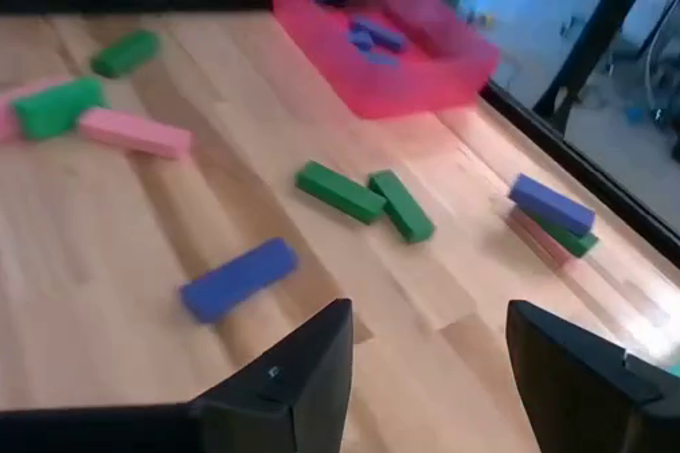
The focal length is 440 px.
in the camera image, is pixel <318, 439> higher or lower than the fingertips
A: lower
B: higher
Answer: A
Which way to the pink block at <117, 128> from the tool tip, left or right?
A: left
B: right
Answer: A
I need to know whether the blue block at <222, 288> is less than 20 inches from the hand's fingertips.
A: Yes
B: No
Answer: A
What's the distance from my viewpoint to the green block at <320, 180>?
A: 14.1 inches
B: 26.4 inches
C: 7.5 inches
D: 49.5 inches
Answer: A
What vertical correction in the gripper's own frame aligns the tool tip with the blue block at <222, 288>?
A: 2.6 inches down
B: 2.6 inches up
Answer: A
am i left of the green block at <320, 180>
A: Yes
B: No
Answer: B
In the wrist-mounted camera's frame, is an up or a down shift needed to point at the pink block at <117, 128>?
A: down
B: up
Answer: B
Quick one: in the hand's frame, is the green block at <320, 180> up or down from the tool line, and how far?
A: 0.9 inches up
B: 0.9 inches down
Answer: B
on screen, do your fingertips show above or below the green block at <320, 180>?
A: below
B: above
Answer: A
